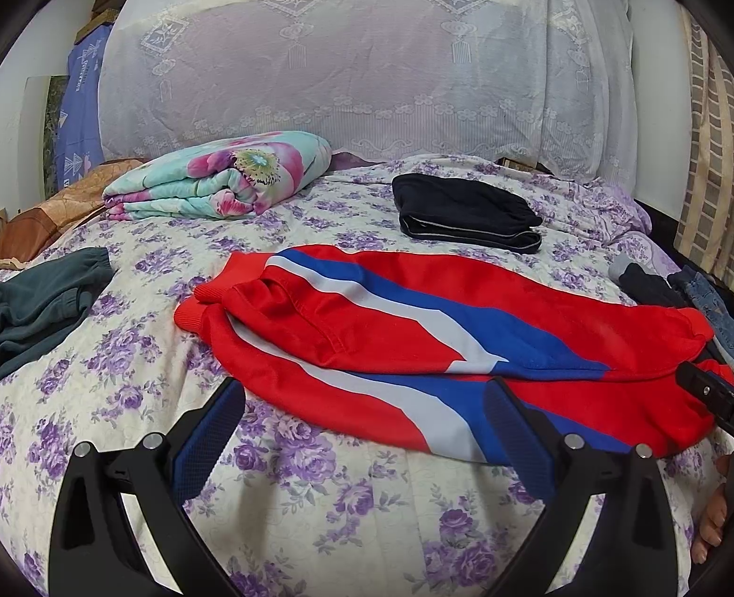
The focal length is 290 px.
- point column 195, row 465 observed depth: 6.3 centimeters.
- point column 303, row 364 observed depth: 19.0 centimeters.
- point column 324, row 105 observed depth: 66.9 centimeters.
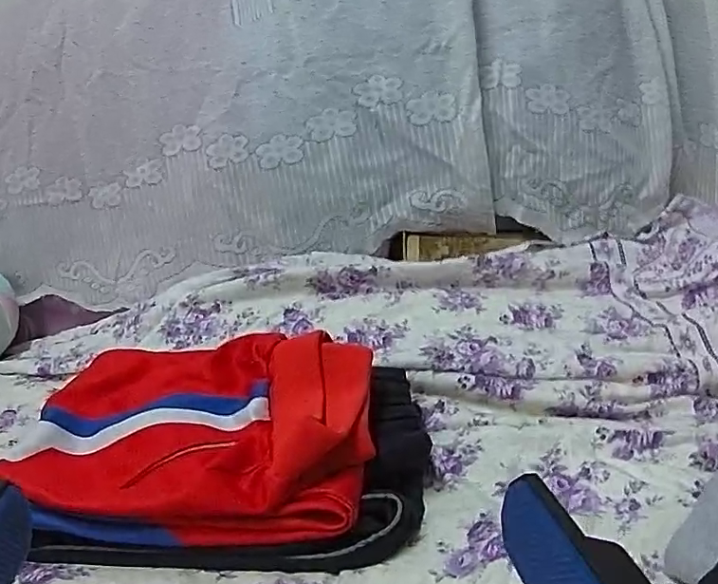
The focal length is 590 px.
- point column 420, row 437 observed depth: 34.9 centimeters.
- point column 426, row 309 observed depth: 54.8 centimeters.
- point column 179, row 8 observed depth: 60.8 centimeters.
